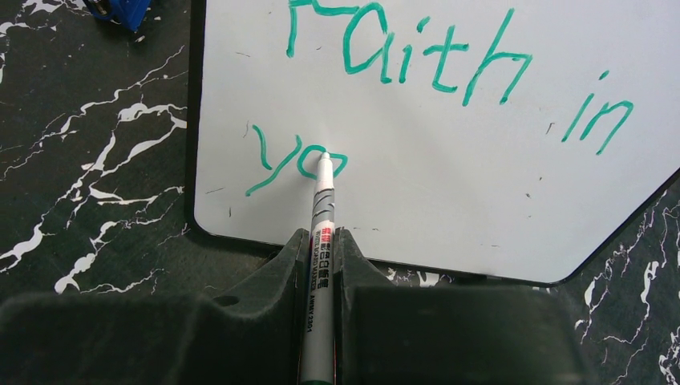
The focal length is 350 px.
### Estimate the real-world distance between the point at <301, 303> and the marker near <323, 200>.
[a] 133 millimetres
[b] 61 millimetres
[b] 61 millimetres

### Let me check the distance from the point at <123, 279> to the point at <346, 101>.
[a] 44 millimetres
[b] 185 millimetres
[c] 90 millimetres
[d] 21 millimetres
[b] 185 millimetres

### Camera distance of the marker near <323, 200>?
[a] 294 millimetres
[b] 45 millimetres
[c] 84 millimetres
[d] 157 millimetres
[d] 157 millimetres

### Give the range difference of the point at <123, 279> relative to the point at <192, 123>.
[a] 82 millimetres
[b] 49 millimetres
[b] 49 millimetres

